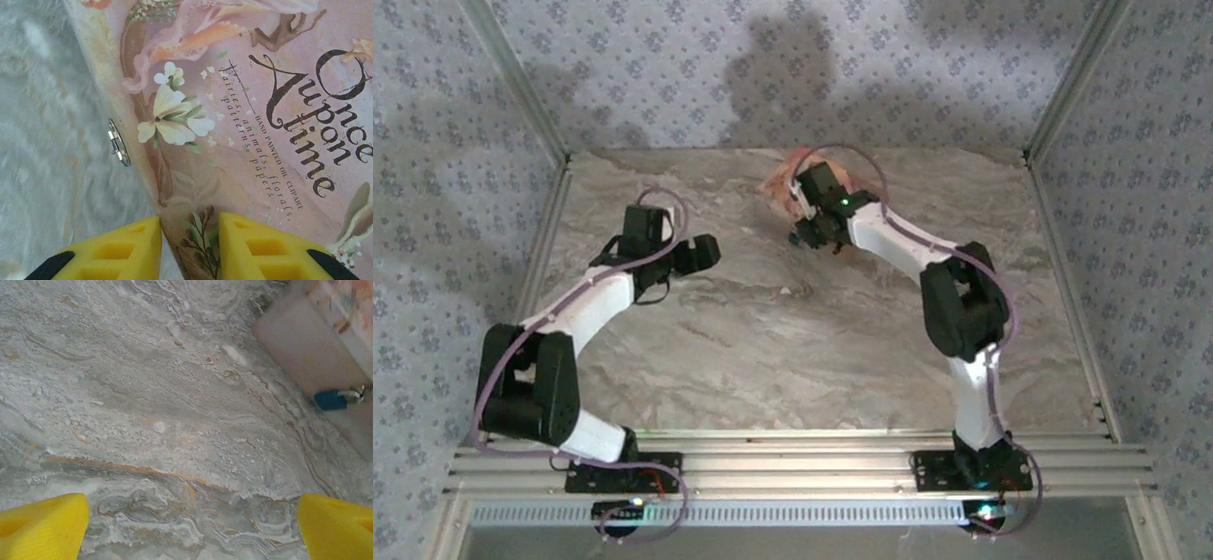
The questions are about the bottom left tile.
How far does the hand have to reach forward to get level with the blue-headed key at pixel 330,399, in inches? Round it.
approximately 6 inches

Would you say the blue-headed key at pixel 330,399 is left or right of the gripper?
right

